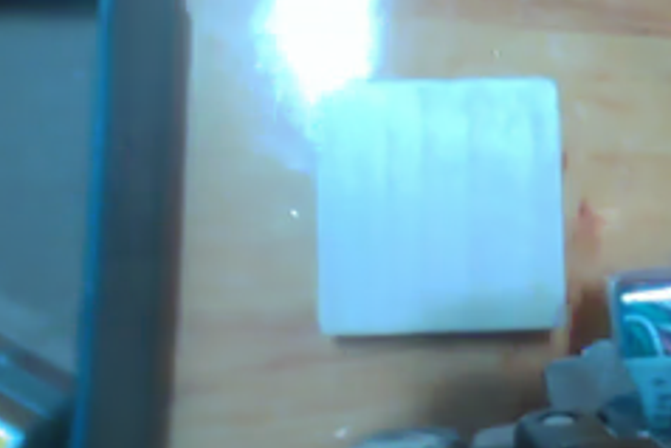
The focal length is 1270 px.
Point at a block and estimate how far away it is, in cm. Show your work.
Location: (441, 147)
Edge pixels: (436, 83), (443, 331)
Apparent size = sqrt((443 - 436)**2 + (331 - 83)**2) = 248 px
True size ~ 4.8 cm
Depth = focal length * true size / apparent size = 1270 * 4.8 / 248 = 24.6 cm
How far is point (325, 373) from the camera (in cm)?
29.2
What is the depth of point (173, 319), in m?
0.290
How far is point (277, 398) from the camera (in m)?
0.291
